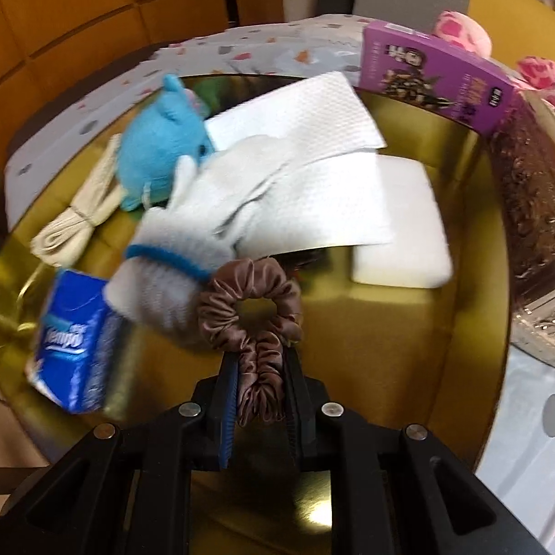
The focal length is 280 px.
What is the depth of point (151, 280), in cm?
11.4
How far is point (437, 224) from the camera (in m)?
0.138
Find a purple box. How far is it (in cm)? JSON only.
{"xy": [416, 68], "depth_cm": 13.2}
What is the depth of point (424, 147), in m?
0.172
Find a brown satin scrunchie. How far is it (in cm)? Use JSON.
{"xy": [241, 278], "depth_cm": 11.6}
